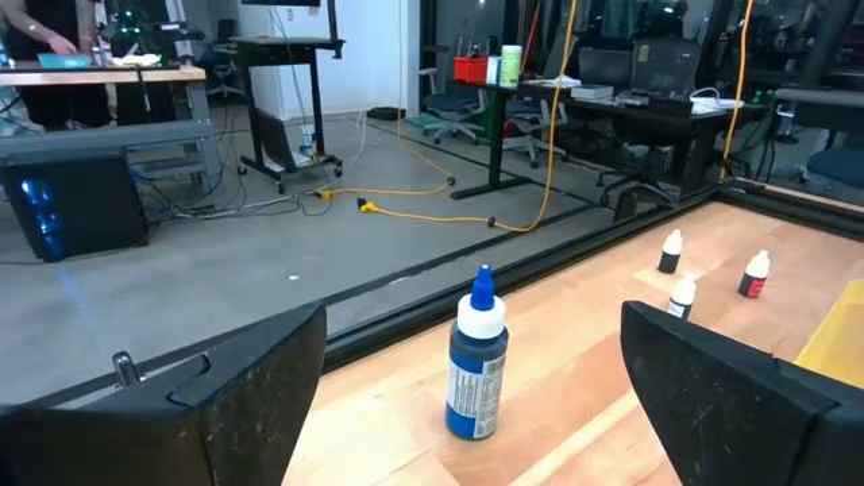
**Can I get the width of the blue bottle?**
1.3 inches

